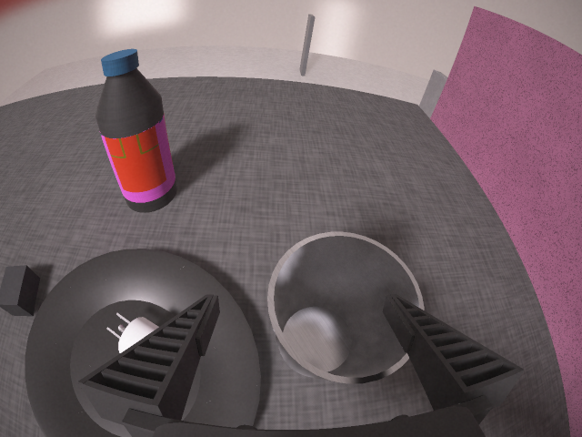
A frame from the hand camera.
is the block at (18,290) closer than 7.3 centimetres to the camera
no
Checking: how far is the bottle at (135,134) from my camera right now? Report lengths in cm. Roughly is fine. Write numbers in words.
eighteen centimetres
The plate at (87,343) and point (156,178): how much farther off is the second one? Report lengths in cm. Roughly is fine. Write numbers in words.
seven centimetres
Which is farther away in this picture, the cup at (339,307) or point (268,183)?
point (268,183)
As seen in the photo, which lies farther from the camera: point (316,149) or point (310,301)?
point (316,149)
